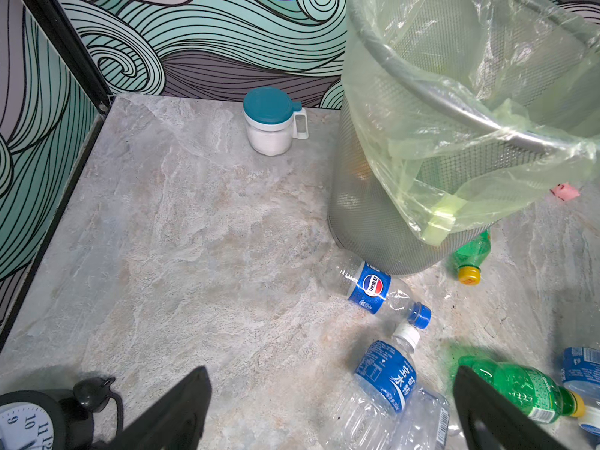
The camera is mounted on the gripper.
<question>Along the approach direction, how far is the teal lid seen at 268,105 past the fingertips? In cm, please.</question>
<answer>Approximately 41.4 centimetres.</answer>
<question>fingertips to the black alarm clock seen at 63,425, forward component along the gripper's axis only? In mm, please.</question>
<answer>About 78 millimetres, forward only.</answer>
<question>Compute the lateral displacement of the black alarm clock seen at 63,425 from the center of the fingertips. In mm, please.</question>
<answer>That's 253 millimetres to the left.</answer>
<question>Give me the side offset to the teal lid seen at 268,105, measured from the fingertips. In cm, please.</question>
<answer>From here, 10.2 centimetres to the left.</answer>
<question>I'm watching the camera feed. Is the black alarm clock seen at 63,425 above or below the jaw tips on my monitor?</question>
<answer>The black alarm clock seen at 63,425 appears below the jaw tips in the photo.</answer>
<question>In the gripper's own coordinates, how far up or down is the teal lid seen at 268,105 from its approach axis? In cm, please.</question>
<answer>It's 7.4 centimetres up.</answer>
